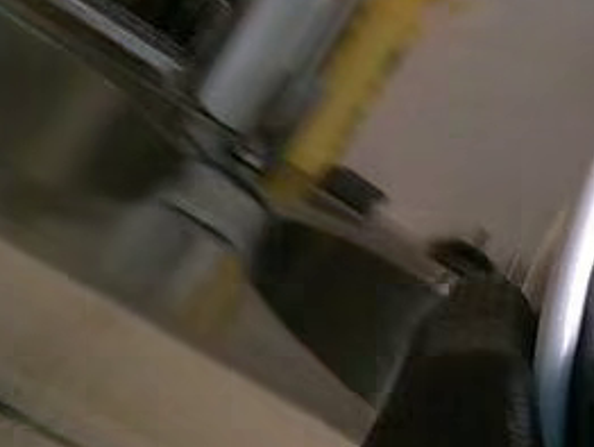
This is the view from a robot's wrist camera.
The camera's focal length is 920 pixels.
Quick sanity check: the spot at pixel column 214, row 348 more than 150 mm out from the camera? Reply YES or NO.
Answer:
YES
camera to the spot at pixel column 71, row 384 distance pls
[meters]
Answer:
0.236 m
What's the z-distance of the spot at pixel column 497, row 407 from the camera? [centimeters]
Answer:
6.4 cm
